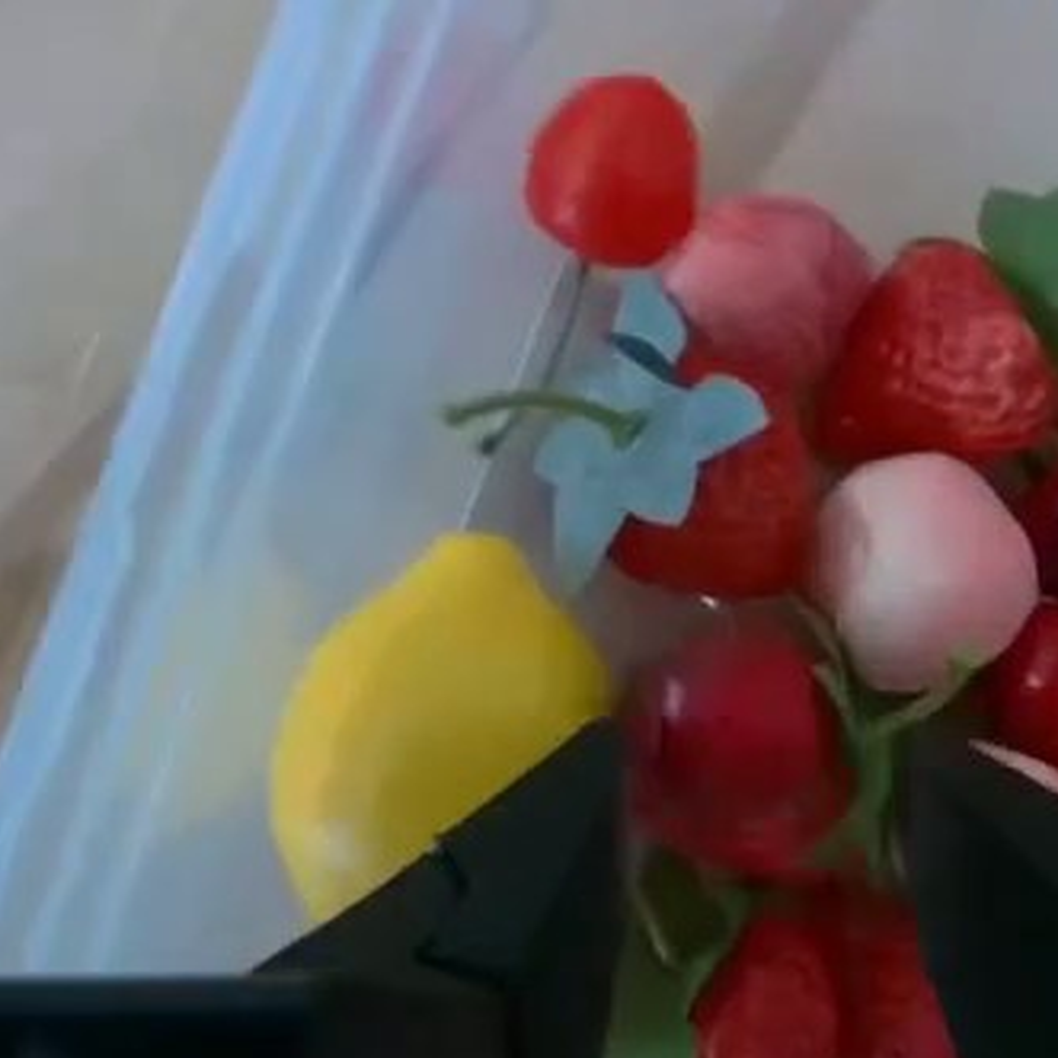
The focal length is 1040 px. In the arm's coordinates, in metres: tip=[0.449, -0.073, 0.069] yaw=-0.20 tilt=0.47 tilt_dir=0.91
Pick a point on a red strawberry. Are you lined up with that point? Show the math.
Red strawberry: at (736, 746)
Where the gripper would land: (721, 751)
Error right in the image ≈ 0.002 m
Error up in the image ≈ 0.000 m
Image right, in the arm's axes = (cos(yaw), sin(yaw)) = (cos(-0.20), sin(-0.20)) = (0.980, -0.199)
Image up, in the arm's axes = (-sin(yaw), cos(yaw)) = (0.199, 0.980)
Move = error right · image right + error up · image up = 0.002 · (0.980, -0.199) + 0.000 · (0.199, 0.980) = (0.002, 0.000) m
Target = tip + move = (0.449, -0.073) + (0.002, 0.000) = (0.451, -0.073) m
Length of the move = √(0.002² + 0.000²) = 0.002 m
Lined up (within 0.02 m)? 0.002 < 0.02, so yes
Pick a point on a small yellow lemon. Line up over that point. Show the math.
Small yellow lemon: at (429, 714)
Where the gripper would land: (721, 751)
Error right in the image ≈ -0.035 m
Error up in the image ≈ 0.005 m
Image right, in the arm's axes = (cos(yaw), sin(yaw)) = (cos(-0.20), sin(-0.20)) = (0.980, -0.199)
Image up, in the arm's axes = (-sin(yaw), cos(yaw)) = (0.199, 0.980)
Move = error right · image right + error up · image up = -0.035 · (0.980, -0.199) + 0.005 · (0.199, 0.980) = (-0.033, 0.012) m
Target = tip + move = (0.449, -0.073) + (-0.033, 0.012) = (0.416, -0.061) m
Length of the move = √((-0.033)² + 0.012²) = 0.035 m
Lined up before moving (within 0.02 m)? 0.035 ≥ 0.02, so no
